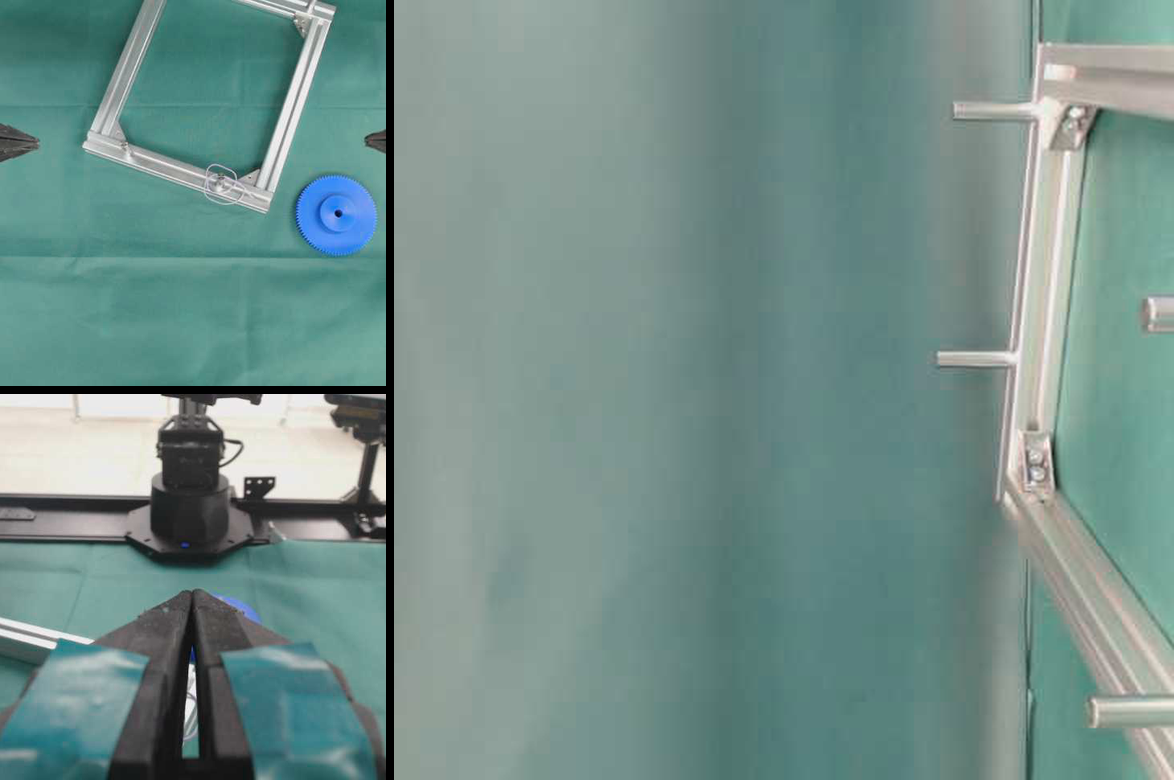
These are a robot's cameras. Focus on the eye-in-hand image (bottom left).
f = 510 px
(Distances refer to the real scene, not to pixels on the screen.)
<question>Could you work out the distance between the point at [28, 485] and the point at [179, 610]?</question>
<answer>282 centimeters</answer>
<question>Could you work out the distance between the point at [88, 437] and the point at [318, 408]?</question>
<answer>166 centimeters</answer>
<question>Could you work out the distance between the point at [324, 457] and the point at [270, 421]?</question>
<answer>71 centimeters</answer>
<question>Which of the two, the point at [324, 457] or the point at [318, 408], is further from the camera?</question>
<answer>the point at [318, 408]</answer>
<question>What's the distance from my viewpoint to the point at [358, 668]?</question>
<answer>49 centimeters</answer>
